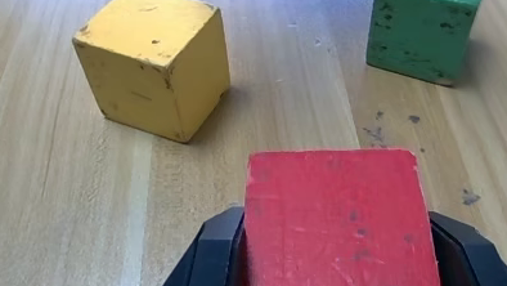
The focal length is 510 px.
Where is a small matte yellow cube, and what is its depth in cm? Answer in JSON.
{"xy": [151, 50], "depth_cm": 16.7}
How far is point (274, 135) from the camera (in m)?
0.20
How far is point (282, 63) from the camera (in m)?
0.22
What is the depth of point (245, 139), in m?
0.20
